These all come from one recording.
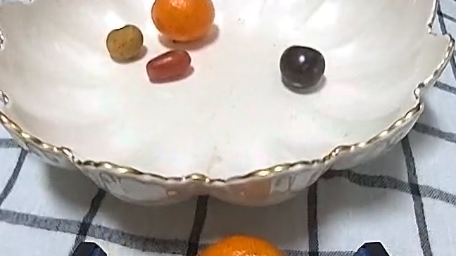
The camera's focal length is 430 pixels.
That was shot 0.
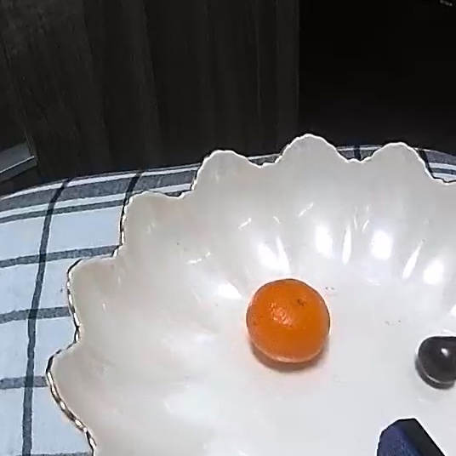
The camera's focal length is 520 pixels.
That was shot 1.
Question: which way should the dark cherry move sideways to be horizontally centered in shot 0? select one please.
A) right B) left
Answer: B)

